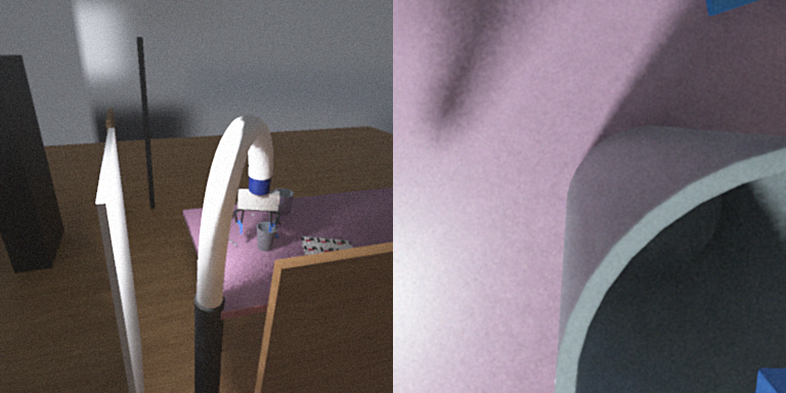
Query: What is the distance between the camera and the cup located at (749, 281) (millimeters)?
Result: About 148 millimetres.
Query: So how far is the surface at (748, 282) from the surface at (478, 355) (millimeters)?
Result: About 93 millimetres.
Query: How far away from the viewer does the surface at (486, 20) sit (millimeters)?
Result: About 145 millimetres.
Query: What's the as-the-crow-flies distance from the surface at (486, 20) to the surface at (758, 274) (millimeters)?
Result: About 105 millimetres.
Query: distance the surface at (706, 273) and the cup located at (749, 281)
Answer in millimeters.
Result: About 17 millimetres.
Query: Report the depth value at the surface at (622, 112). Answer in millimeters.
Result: About 158 millimetres.
